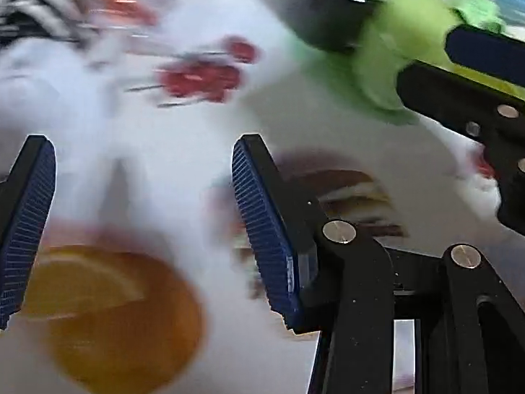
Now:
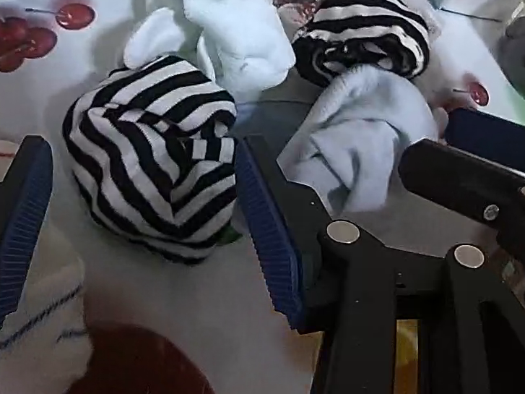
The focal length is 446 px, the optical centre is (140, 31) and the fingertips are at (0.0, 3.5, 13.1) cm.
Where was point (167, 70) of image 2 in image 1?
out of view
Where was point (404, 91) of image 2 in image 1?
[57, 51]
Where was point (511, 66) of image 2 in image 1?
[301, 22]
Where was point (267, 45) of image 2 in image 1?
out of view
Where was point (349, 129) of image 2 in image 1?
out of view
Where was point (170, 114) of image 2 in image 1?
out of view
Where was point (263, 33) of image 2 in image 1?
out of view
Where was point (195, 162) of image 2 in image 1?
out of view
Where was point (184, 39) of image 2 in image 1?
out of view
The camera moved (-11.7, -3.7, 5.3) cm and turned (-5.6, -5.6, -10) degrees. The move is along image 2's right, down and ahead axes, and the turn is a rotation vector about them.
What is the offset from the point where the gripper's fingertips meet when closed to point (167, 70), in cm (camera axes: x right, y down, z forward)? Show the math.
Same point in image 1: out of view, so can't triangulate
Depth ≈ 15.4 cm
Right of the camera = (x − centre x) × depth / focal length = (167 − 140) × 15.4 / 446 = 0.9 cm
Down from the camera = (y − centre y) × depth / focal length = (70 − 31) × 15.4 / 446 = 1.3 cm
From the fingertips = (right, down, depth) − fingertips = (0.9, 1.3, 15.4) − (0.0, 3.5, 13.1) = (0.9, -2.2, 2.3) cm
Between the fingers? no
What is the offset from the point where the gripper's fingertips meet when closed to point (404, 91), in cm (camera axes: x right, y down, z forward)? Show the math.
Same point in image 1: (57, 51)
Lens distortion: too large to triangulate
Depth ≈ 14.3 cm
Right of the camera ≈ 9.7 cm
Down from the camera ≈ 2.2 cm
From the fingertips = (right, down, depth) − fingertips = (9.7, 2.2, 14.3) − (0.0, 3.5, 13.1) = (9.7, -1.3, 1.2) cm
Between the fingers? no
